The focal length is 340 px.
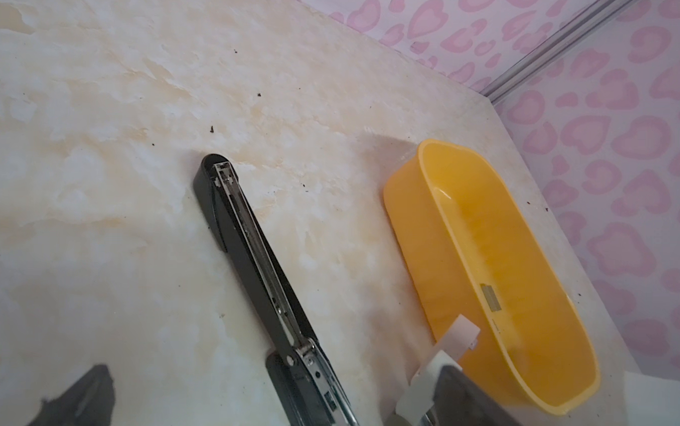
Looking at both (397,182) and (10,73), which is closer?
(10,73)

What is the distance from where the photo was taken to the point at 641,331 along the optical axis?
695 mm

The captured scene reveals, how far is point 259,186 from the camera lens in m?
0.292

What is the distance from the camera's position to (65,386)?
0.152 meters

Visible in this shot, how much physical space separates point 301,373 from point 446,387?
0.142 meters

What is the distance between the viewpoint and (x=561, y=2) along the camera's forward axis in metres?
0.710

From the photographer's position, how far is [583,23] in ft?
2.460

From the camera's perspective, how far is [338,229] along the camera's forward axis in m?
0.333

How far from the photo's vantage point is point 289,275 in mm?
273

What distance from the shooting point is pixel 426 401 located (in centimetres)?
24.8

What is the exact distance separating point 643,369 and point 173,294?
0.790 m

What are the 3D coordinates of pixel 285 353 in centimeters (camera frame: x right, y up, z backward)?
(-3.8, -8.5, -22.4)

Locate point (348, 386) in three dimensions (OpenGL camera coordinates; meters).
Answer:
(0.003, -0.120, -0.268)

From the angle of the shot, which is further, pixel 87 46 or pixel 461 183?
pixel 461 183

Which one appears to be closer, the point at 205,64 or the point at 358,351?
the point at 358,351

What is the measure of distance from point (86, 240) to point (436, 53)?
71.6 centimetres

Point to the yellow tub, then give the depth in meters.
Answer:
(480, 256), 0.474 meters

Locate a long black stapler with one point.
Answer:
(254,245)

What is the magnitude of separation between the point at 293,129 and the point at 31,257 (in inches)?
9.93
